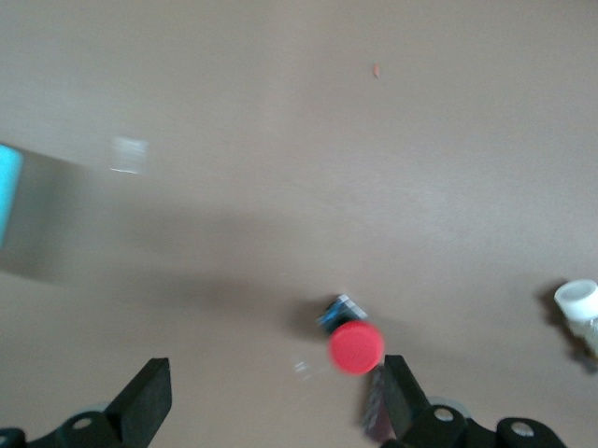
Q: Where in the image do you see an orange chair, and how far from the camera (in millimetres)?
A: Not in view
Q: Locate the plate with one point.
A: Not in the image
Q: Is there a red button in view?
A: Yes
